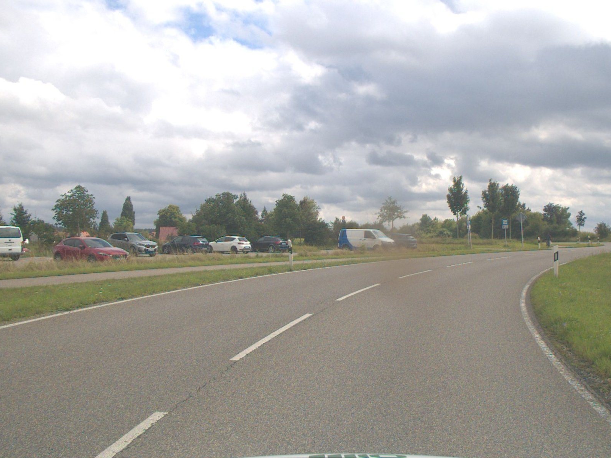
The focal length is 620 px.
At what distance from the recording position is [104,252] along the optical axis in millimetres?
28944

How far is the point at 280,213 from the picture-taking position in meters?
60.8

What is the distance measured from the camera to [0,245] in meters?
36.0

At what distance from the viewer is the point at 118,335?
8.36 metres

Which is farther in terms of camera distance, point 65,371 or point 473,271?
point 473,271

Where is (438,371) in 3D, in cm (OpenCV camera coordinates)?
(144, 147, 666)

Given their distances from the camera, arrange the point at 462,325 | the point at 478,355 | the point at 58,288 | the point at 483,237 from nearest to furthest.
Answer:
1. the point at 478,355
2. the point at 462,325
3. the point at 58,288
4. the point at 483,237

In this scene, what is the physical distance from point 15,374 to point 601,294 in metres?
12.7

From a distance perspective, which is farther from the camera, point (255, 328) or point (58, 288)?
point (58, 288)

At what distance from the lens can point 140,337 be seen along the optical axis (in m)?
8.24

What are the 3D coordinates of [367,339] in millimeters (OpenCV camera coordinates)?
(854, 1451, 8442)

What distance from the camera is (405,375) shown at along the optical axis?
6455mm

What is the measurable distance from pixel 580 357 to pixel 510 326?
2.21m

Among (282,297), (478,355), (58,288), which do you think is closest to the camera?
(478,355)

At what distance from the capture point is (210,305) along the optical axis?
11.7m

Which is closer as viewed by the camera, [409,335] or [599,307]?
[409,335]

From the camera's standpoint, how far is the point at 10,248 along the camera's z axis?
3639cm

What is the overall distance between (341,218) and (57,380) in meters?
66.8

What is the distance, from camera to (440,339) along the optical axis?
8609 millimetres

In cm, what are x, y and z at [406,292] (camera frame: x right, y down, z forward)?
(233, 141, 1417)

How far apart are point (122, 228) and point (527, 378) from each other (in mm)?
66715

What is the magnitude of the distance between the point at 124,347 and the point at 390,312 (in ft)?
17.0

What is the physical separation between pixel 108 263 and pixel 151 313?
17.4m
